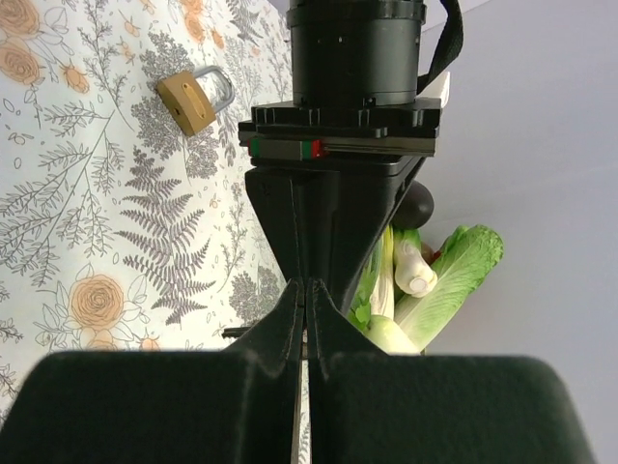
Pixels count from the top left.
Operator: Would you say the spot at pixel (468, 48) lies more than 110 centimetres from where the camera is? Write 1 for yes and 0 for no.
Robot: 0
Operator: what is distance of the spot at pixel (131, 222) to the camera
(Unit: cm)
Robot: 31.1
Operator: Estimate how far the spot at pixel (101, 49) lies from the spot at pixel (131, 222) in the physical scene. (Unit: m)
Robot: 0.152
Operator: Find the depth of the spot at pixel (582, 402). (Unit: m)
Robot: 0.607
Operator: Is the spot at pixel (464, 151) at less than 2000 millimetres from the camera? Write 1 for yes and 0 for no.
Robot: 1
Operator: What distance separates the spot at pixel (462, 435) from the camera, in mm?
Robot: 29
